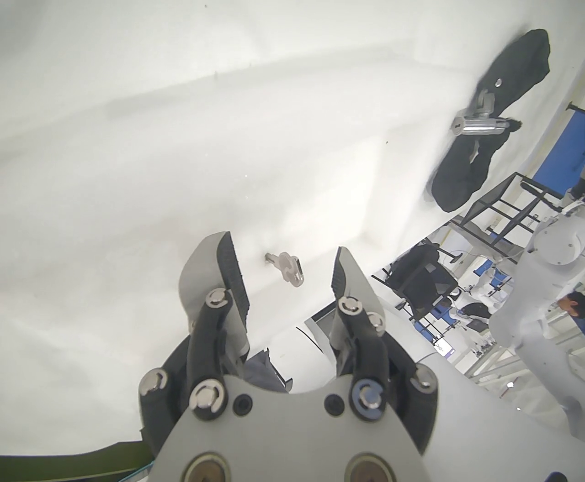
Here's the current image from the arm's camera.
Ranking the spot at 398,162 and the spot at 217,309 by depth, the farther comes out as the spot at 398,162.
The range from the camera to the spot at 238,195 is 134 millimeters.
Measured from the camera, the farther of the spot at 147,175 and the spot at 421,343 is the spot at 421,343.
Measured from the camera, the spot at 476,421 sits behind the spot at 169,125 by 241 millimeters.
